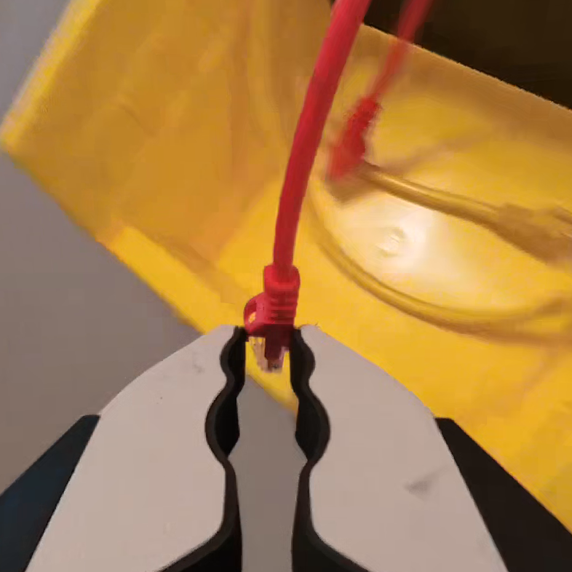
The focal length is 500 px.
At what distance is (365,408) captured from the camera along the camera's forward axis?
0.10 metres

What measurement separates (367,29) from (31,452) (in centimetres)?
28.9

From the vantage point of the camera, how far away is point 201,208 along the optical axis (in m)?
0.26

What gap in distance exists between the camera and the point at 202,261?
252 mm

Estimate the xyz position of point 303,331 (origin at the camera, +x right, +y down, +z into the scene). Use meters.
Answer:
(0.004, 0.012, 0.122)

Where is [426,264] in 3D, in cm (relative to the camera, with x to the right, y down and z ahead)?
(5.8, -0.6, 21.4)

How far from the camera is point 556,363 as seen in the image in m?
0.18

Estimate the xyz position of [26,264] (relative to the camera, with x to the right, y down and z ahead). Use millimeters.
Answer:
(-167, -11, 317)

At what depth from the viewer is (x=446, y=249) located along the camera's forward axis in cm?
21.2

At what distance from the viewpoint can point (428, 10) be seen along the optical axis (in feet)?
0.70

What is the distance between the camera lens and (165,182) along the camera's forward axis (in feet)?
0.77

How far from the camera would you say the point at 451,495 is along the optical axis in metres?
0.07

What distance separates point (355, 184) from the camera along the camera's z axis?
237 millimetres
